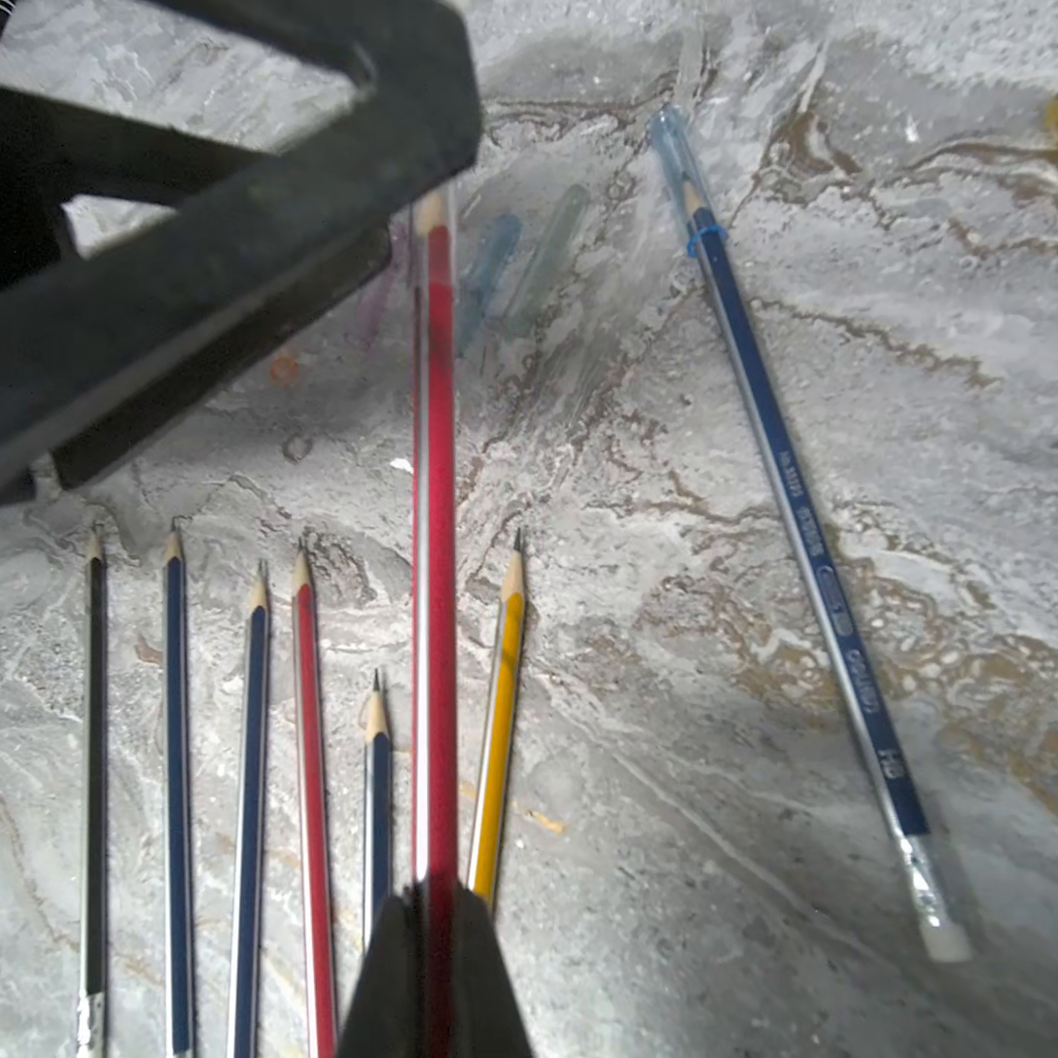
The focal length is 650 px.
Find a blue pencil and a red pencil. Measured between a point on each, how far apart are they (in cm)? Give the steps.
Blue pencil: pixel (948, 945), depth ~ 12.0 cm
Red pencil: pixel (319, 953), depth ~ 17.9 cm
Gap across the image ~ 13.2 cm
Depth gap = 17.9 - 12.0 = 5.9 cm
Total distance = sqrt(gap across the image**2 + depth gap**2) = sqrt(13.2**2 + 5.9**2) = 14.5 cm
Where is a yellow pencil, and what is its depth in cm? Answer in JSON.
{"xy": [501, 714], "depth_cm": 17.3}
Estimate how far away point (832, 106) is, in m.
0.184
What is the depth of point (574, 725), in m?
0.169
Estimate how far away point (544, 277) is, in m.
0.213
